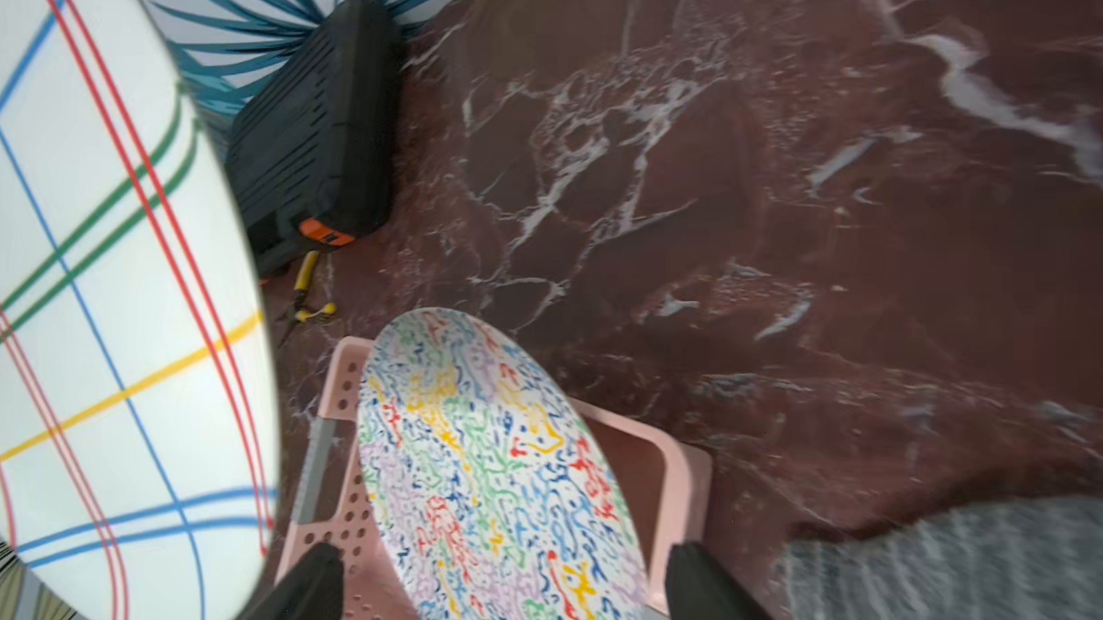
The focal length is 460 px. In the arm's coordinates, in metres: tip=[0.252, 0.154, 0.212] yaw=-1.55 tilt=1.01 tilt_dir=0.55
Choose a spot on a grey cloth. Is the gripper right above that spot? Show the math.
Grey cloth: pixel (990, 611)
Where the gripper would land: (743, 518)
Gap right in the image ≈ 0.085 m
Gap up in the image ≈ -0.024 m
Image right, in the arm's axes = (cos(yaw), sin(yaw)) = (cos(-1.55), sin(-1.55)) = (0.021, -1.000)
Image up, in the arm's axes = (-sin(yaw), cos(yaw)) = (1.000, 0.021)
Move = gap right × image right + gap up × image up = 0.085 × (0.021, -1.000) + (-0.024) × (1.000, 0.021) = (-0.022, -0.086) m
New position = tip + move = (0.252, 0.154) + (-0.022, -0.086) = (0.230, 0.068) m
Distance to move = √((-0.022)² + (-0.086)²) = 0.089 m
Lined up (within 0.02 m)? 0.089 ≥ 0.02, so no
